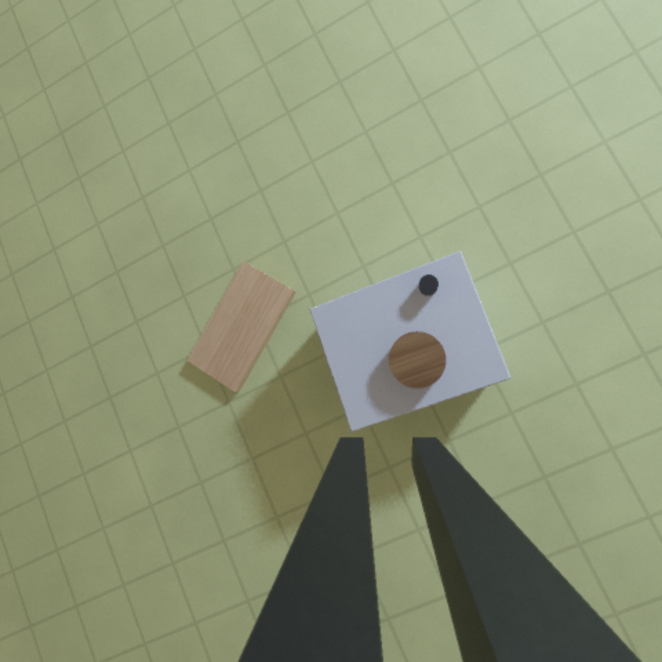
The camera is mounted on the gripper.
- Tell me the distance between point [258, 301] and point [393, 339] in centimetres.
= 8.7
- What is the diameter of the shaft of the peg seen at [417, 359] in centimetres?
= 2.4
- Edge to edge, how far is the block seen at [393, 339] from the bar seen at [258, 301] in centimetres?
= 2.3
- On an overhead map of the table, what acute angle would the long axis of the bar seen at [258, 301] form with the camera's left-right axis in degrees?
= 59
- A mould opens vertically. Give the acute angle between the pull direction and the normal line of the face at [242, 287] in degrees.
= 0
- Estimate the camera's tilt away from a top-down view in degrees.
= 14
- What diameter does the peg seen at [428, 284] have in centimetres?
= 0.8
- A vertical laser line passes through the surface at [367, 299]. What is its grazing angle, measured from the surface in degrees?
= 90
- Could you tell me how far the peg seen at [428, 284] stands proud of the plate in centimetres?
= 0.7
